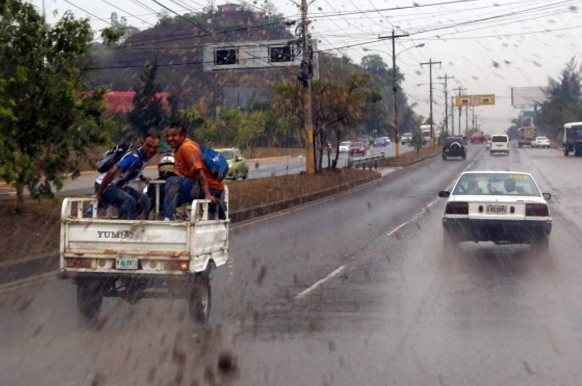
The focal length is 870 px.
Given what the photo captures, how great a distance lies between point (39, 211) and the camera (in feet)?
55.9

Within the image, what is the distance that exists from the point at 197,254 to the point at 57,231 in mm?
7714

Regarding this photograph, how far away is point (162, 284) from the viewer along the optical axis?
880 cm

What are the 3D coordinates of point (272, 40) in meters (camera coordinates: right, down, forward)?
(-1.36, -11.36, 65.31)

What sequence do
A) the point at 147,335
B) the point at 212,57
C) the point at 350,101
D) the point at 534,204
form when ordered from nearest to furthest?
1. the point at 147,335
2. the point at 534,204
3. the point at 350,101
4. the point at 212,57

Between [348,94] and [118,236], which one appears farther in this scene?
[348,94]

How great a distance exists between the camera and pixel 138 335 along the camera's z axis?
8219mm

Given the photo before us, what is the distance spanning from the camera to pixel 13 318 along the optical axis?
9.03 meters

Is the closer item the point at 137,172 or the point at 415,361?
the point at 415,361

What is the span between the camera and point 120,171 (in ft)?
30.1

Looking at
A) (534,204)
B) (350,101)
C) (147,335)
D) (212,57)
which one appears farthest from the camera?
(212,57)

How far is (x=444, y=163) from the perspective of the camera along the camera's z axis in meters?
59.6

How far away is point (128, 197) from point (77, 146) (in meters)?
7.38

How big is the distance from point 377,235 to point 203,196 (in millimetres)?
8652

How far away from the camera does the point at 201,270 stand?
8.48 metres

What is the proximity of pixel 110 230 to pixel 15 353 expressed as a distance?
1538mm

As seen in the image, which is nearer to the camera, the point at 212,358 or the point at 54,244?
the point at 212,358

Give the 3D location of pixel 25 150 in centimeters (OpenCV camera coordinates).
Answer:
(-479, -78, 1576)

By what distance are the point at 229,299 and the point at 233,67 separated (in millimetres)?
59855

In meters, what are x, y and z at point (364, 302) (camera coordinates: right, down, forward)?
(0.85, 1.25, 10.00)

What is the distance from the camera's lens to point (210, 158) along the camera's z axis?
9357 millimetres

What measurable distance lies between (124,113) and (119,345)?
57.7 meters

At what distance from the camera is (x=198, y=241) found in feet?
27.6
